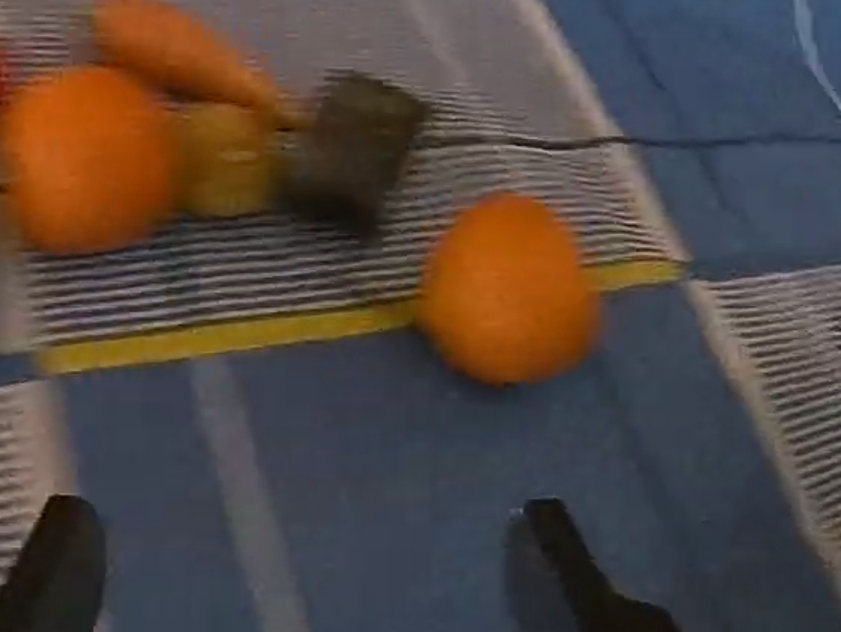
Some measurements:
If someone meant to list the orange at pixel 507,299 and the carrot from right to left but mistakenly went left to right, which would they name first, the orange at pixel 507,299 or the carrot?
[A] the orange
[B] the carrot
B
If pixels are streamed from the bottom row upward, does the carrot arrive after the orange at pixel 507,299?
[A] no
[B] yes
B
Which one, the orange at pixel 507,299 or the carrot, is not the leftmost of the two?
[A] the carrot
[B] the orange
B
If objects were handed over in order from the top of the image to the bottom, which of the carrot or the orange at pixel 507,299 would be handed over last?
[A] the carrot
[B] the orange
B
